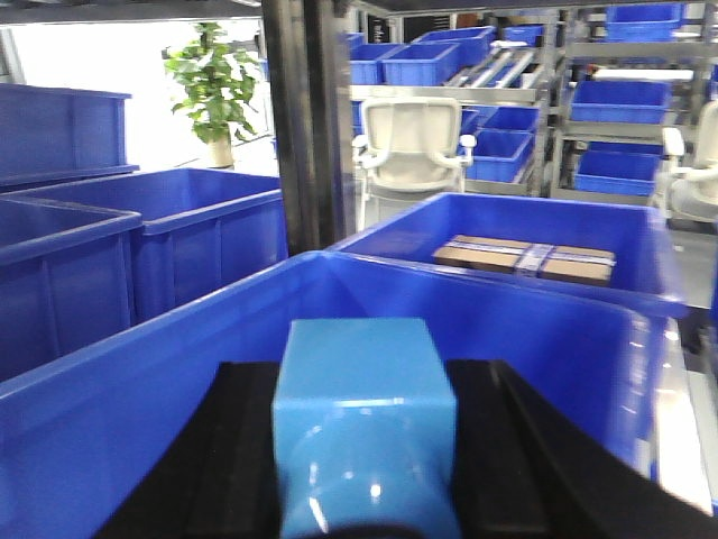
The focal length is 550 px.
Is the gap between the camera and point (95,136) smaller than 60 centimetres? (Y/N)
N
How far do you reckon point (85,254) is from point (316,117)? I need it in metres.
0.376 metres
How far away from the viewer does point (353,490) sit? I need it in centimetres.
8.7 centimetres
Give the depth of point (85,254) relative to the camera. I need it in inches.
24.2 inches
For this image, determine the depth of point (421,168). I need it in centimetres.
222.1 centimetres
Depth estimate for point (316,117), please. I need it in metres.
0.824 metres
